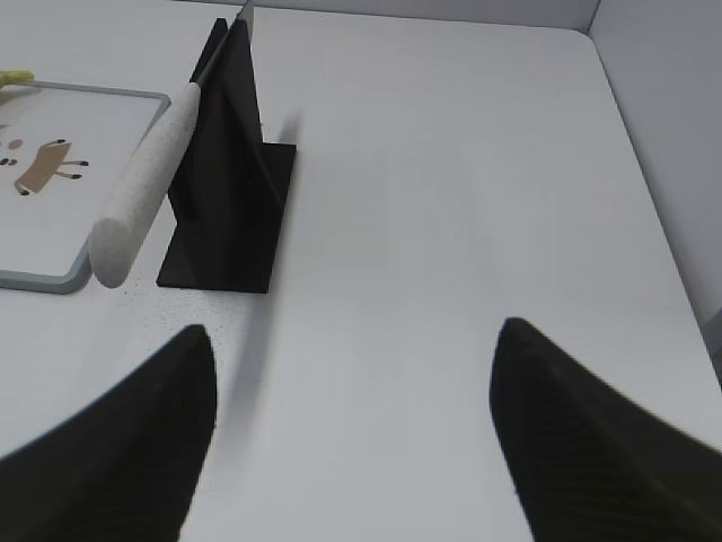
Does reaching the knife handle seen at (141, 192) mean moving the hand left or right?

Left

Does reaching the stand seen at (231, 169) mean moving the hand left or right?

Left

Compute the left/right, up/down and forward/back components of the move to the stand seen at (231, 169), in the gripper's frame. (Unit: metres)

0.082m to the left, then 0.035m down, then 0.274m forward

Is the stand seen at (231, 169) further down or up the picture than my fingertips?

Up

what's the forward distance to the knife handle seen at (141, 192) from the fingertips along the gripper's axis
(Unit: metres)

0.143m

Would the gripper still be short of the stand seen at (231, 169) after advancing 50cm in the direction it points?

No

